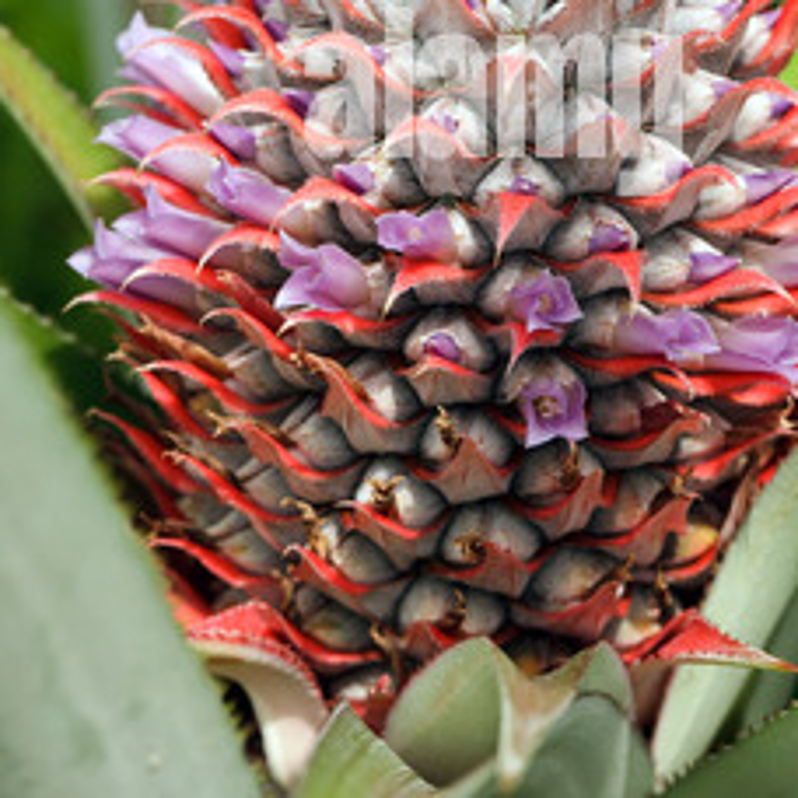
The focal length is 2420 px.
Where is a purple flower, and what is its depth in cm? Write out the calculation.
Location: (145, 239)
Endpoints: (71, 267), (215, 218)
Size in pixels = sqrt((215 - 71)**2 + (267 - 218)**2) = 152 px
True size ~ 2.0 cm
Depth = focal length * true size / size in pixels = 2420 * 2.0 / 152 = 31.8 cm
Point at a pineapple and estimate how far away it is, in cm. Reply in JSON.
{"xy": [495, 176], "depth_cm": 30.2}
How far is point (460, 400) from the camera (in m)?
0.306
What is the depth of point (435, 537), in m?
0.310
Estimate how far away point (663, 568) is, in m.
0.318
